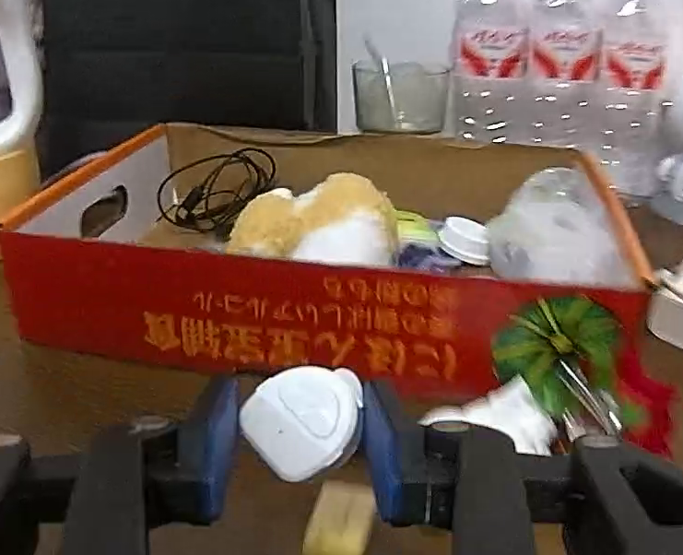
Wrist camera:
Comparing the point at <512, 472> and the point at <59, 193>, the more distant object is the point at <59, 193>.
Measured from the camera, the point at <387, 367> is 32.1 cm away.
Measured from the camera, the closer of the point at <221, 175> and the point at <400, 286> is the point at <400, 286>.
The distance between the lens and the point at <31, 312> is 34.9 cm.
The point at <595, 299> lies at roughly 28.5 cm from the camera.
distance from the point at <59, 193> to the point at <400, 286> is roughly 22.3 cm
